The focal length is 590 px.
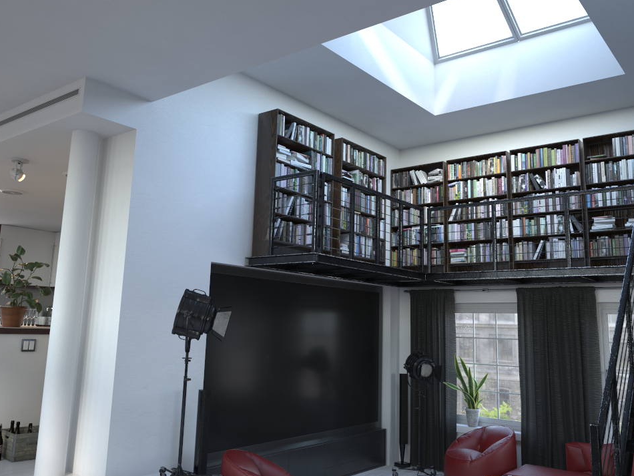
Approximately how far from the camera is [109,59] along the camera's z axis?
4615mm

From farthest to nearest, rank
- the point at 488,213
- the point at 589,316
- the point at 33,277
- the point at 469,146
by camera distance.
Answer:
the point at 469,146, the point at 488,213, the point at 589,316, the point at 33,277

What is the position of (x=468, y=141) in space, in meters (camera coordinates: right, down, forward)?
(2.14, -1.36, 8.32)

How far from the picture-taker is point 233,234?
6169 mm

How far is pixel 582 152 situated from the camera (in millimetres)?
7172

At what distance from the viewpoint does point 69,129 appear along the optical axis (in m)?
5.38

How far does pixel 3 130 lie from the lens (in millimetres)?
5840

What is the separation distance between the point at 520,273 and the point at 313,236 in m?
2.55

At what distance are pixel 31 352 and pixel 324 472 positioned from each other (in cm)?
356

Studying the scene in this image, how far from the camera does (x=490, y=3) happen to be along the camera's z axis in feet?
21.9

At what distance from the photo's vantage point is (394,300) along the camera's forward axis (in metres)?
8.58

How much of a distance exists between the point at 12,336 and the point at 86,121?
94.9 inches

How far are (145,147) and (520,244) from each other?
422cm

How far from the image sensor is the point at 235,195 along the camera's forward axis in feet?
20.5

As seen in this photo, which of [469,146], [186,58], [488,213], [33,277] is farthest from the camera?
[469,146]

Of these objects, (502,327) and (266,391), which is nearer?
(266,391)

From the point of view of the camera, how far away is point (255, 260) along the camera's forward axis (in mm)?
6213

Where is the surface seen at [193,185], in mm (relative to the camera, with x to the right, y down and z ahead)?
(-1208, -518, 5798)

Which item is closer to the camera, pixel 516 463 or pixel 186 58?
pixel 186 58

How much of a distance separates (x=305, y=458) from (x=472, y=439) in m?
2.07

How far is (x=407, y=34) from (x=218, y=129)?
2636 mm

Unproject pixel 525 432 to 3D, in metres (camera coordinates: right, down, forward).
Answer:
(2.53, 2.36, 7.24)

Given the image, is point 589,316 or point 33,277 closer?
point 33,277
